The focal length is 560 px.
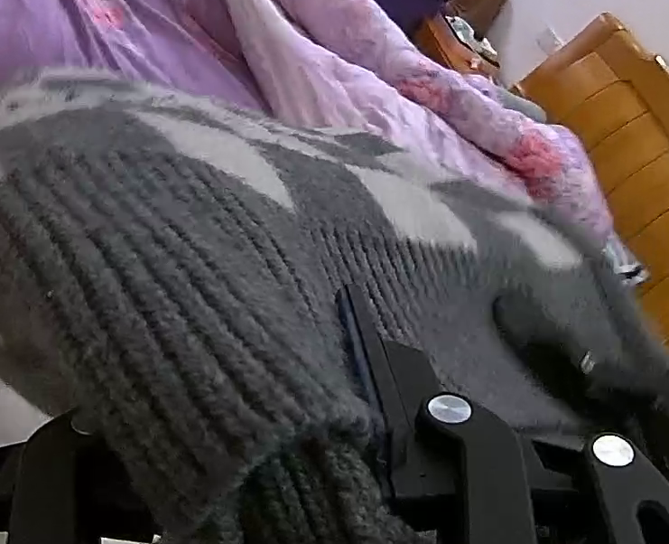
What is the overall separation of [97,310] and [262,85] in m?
0.853

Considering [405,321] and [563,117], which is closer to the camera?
[405,321]

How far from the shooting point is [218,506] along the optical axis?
0.069 meters

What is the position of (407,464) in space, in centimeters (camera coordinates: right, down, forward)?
(1.1, 2.9, 7.8)

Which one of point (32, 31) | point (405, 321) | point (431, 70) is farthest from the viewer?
point (431, 70)

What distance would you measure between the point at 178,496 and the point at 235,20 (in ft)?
3.032

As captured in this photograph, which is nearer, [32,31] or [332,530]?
[332,530]

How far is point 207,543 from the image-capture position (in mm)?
69

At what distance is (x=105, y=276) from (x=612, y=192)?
1.890 m

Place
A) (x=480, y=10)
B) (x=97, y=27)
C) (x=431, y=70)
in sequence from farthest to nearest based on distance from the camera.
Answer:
(x=480, y=10)
(x=431, y=70)
(x=97, y=27)

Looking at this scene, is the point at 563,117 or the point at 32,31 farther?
the point at 563,117

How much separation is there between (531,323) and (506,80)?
2.476 m

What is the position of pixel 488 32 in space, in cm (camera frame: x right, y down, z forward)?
(80.0, -115.6, 249.1)

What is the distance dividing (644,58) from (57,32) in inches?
74.66

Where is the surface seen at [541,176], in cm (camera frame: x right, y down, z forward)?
(46.7, -19.7, 116.6)

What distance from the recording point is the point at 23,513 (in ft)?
0.195

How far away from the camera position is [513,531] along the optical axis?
0.206 ft

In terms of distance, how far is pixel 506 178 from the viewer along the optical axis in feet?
3.783

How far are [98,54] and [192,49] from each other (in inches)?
7.06

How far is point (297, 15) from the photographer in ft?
3.880

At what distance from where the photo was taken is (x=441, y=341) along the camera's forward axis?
141mm

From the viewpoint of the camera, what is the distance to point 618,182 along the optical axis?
5.489 feet

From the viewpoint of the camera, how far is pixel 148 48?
30.13 inches
